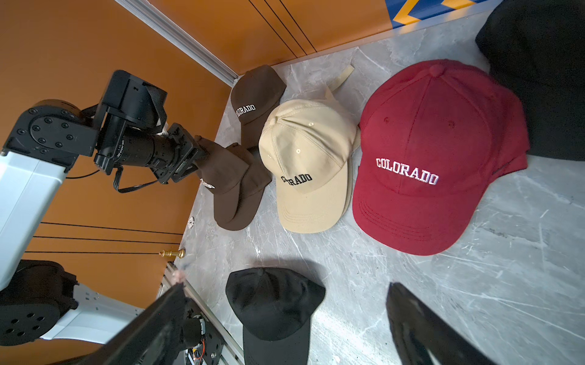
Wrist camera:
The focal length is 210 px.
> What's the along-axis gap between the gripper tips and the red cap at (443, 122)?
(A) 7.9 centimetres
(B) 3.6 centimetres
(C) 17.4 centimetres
C
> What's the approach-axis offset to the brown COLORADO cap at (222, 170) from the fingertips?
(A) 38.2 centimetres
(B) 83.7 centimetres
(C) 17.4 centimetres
A
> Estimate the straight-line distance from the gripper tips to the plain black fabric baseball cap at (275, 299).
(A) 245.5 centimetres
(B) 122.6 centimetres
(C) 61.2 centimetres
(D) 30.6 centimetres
D
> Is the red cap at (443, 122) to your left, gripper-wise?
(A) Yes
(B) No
B
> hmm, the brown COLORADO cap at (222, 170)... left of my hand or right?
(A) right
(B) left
B
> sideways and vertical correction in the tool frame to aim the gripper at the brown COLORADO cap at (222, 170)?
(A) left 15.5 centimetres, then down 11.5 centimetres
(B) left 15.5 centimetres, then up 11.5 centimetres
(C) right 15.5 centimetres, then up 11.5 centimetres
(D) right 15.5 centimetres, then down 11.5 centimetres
A
